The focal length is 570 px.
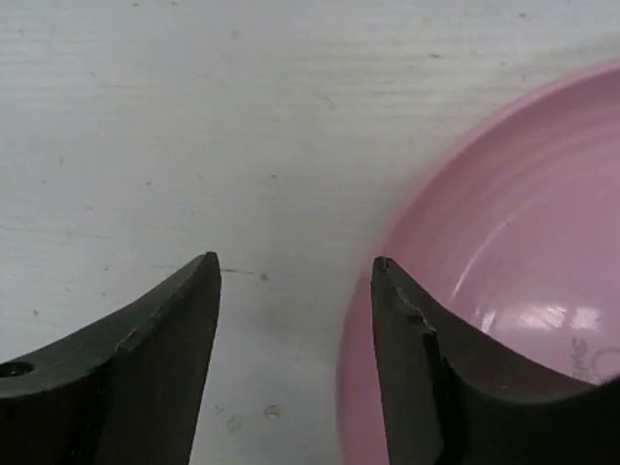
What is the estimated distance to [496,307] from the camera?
0.18 m

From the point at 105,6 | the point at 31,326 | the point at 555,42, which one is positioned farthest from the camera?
the point at 31,326

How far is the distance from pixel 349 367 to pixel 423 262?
0.04 m

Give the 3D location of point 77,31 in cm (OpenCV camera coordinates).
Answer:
(-8.1, -7.0, 19.5)

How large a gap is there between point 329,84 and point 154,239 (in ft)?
0.27

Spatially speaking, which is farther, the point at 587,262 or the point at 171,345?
the point at 587,262

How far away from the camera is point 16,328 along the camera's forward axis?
215 millimetres

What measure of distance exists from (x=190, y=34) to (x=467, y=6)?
90 millimetres

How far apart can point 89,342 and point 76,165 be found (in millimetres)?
130

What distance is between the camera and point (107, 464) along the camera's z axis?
0.242ft

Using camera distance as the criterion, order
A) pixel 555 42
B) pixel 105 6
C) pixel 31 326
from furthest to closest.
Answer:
pixel 31 326 > pixel 105 6 > pixel 555 42

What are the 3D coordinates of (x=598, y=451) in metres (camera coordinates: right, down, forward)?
(0.019, 0.014, 0.038)

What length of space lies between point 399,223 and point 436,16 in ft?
0.22

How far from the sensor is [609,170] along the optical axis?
6.57 inches

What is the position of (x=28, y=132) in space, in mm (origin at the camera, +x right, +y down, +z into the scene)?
(-102, -36, 204)

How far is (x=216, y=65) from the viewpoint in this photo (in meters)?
0.19

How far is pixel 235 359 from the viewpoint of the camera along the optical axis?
201 millimetres

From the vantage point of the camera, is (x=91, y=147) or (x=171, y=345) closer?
(x=171, y=345)

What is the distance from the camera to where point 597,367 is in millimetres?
175

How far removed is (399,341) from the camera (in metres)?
0.10

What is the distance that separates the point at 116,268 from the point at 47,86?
6.9cm

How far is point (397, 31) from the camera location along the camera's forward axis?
0.18m

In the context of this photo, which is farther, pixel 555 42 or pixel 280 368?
pixel 280 368
